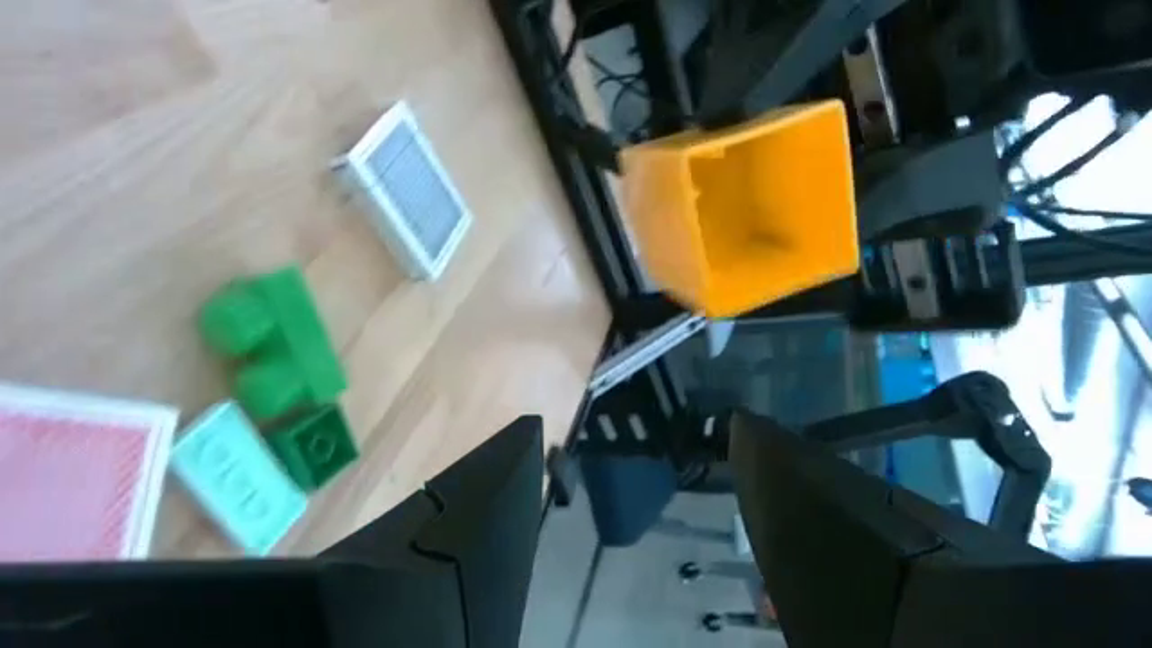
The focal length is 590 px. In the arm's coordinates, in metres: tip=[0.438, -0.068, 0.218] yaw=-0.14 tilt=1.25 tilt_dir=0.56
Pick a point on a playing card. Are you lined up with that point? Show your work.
Playing card: at (85, 443)
Spot straight below the gripper: (50, 466)
Offset right in the image ≈ 0.007 m
Offset up in the image ≈ 0.008 m
Image right, in the arm's axes = (cos(yaw), sin(yaw)) = (cos(-0.14), sin(-0.14)) = (0.990, -0.140)
Image up, in the arm's axes = (-sin(yaw), cos(yaw)) = (0.140, 0.990)
Move = offset right × image right + offset up × image up = 0.007 × (0.990, -0.140) + 0.008 × (0.140, 0.990) = (0.008, 0.007) m
Target = tip + move = (0.438, -0.068) + (0.008, 0.007) = (0.446, -0.061) m
Distance to move = √(0.008² + 0.007²) = 0.011 m
Lined up (within 0.02 m)? 0.011 < 0.02, so yes
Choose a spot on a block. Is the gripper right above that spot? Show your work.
Block: at (225, 467)
Spot straight below the gripper: (50, 466)
Offset right in the image ≈ 0.060 m
Offset up in the image ≈ 0.003 m
Image right, in the arm's axes = (cos(yaw), sin(yaw)) = (cos(-0.14), sin(-0.14)) = (0.990, -0.140)
Image up, in the arm's axes = (-sin(yaw), cos(yaw)) = (0.140, 0.990)
Move = offset right × image right + offset up × image up = 0.060 × (0.990, -0.140) + 0.003 × (0.140, 0.990) = (0.060, -0.005) m
Target = tip + move = (0.438, -0.068) + (0.060, -0.005) = (0.498, -0.073) m
Distance to move = √(0.060² + (-0.005)²) = 0.060 m
Lined up (within 0.02 m)? 0.060 ≥ 0.02, so no
